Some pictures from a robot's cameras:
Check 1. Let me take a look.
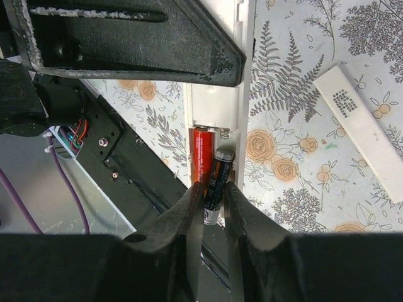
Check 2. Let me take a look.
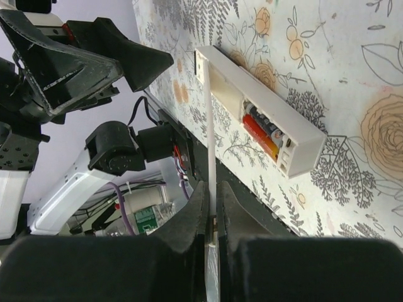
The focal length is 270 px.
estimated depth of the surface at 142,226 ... 77.6cm
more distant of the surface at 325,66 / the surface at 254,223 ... the surface at 325,66
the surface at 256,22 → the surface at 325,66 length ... 7.1cm
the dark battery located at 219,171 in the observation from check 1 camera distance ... 13.6cm
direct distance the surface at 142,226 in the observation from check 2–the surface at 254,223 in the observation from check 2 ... 73.8cm
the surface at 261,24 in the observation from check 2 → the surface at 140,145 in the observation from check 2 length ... 34.0cm
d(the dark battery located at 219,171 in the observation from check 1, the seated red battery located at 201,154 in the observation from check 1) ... 1.3cm
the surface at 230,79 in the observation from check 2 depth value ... 20.4cm
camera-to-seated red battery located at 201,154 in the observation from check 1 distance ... 14.0cm
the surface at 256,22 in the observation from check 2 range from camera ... 19.0cm
